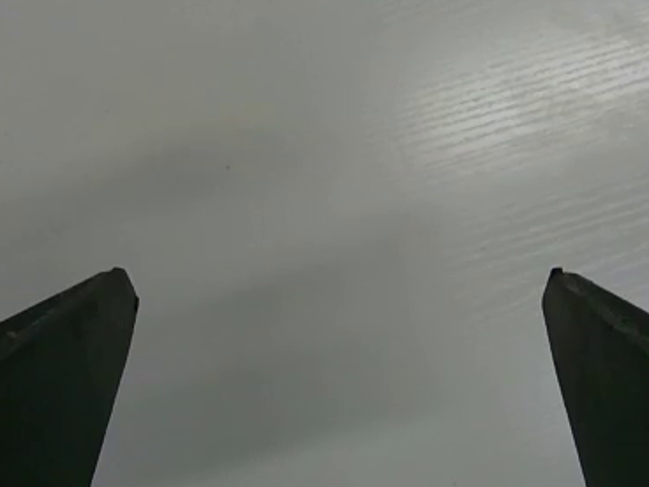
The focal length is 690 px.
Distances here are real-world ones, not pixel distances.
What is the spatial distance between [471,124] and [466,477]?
148 mm

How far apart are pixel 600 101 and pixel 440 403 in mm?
141

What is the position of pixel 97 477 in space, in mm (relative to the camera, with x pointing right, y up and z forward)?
(-95, -98, 301)

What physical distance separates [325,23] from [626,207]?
0.14 metres

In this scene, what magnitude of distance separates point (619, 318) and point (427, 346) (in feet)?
0.59

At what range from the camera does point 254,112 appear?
0.28m

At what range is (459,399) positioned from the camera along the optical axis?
0.953ft

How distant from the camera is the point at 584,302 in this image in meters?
0.12

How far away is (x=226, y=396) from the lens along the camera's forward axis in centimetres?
29.4

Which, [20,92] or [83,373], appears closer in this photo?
[83,373]

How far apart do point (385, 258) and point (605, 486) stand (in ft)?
0.57

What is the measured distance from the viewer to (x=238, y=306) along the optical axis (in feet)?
0.95

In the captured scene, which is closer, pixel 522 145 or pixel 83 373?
pixel 83 373

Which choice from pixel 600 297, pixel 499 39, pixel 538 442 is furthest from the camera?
pixel 538 442

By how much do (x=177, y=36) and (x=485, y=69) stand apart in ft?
0.41

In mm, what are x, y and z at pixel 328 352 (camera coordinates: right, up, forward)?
(2, -45, 290)

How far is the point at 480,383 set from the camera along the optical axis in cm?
28.9

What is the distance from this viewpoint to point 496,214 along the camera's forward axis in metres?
0.28

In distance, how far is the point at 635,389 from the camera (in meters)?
0.10

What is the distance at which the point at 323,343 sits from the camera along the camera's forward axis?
0.29m

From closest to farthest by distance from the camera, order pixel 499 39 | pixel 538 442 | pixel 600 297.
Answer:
pixel 600 297, pixel 499 39, pixel 538 442

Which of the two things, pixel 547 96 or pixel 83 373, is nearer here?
pixel 83 373

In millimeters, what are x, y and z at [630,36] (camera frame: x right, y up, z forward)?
(124, 84, 268)
